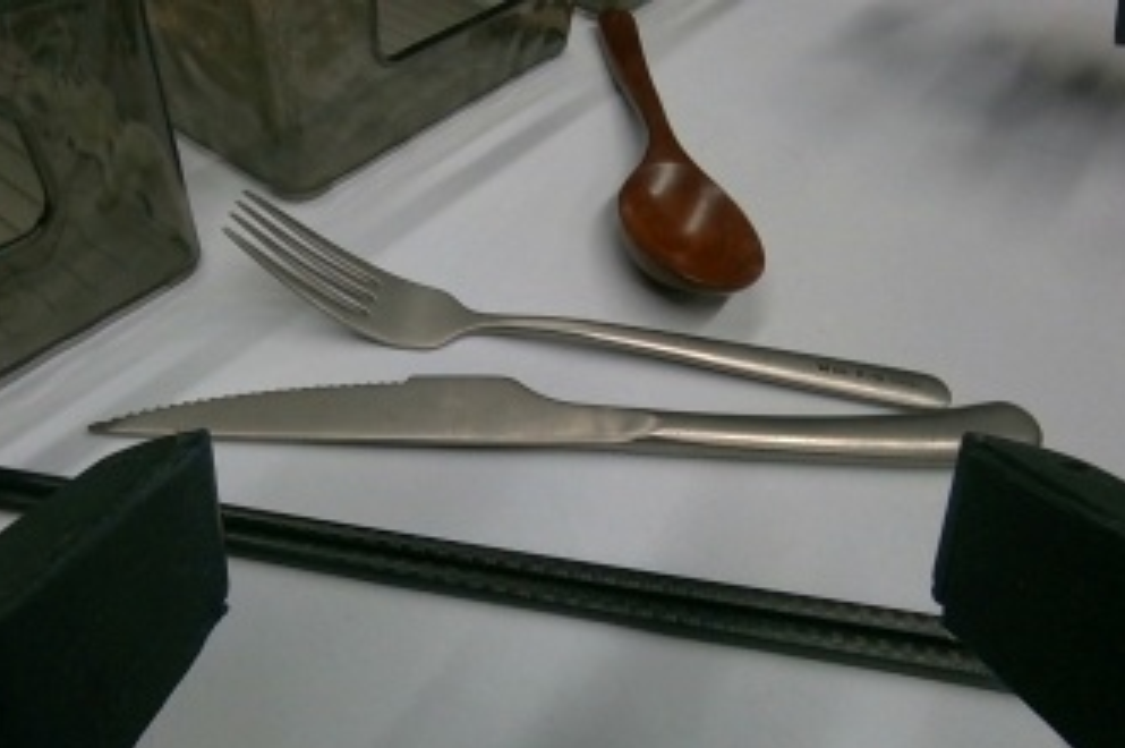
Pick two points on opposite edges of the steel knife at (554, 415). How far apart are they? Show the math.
True size ≈ 21.6 cm
Endpoints: (186, 402), (1038, 433)
Apparent size = sqrt((1038 - 186)^2 + (433 - 402)^2) = 853 px
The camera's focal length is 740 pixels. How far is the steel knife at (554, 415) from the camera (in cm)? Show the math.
Depth = focal length * true size / apparent size = 740 * 21.6 / 853 = 18.7 cm
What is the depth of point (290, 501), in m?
0.161
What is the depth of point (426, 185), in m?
0.234
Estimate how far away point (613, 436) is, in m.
0.177
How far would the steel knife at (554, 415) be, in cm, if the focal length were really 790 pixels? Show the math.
Depth = focal length * true size / apparent size = 790 * 21.6 / 853 = 20.0 cm
